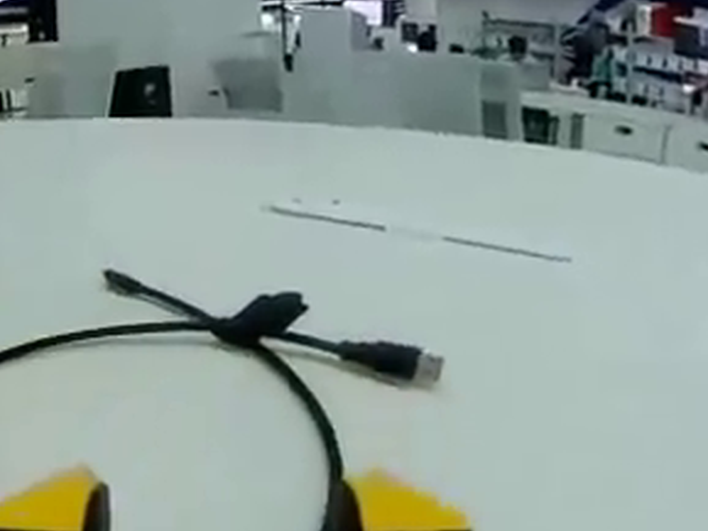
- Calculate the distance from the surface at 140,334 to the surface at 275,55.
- About 104.8 inches
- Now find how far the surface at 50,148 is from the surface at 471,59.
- About 36.8 inches
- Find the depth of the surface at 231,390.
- About 9.4 inches
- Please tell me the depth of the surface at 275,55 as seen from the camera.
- About 103.9 inches
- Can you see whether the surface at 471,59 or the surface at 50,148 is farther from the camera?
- The surface at 471,59
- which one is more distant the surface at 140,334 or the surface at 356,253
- The surface at 356,253
